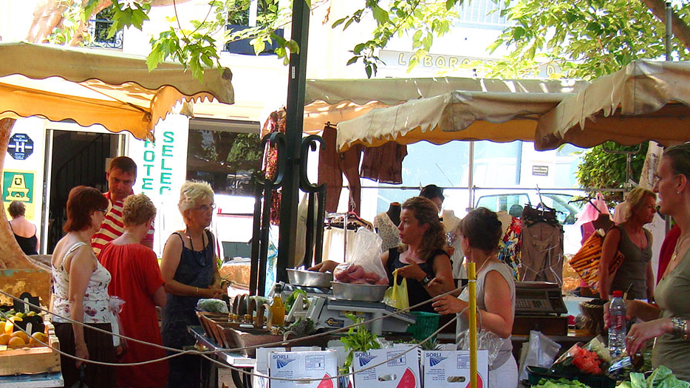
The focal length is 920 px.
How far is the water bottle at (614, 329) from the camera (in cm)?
459.4
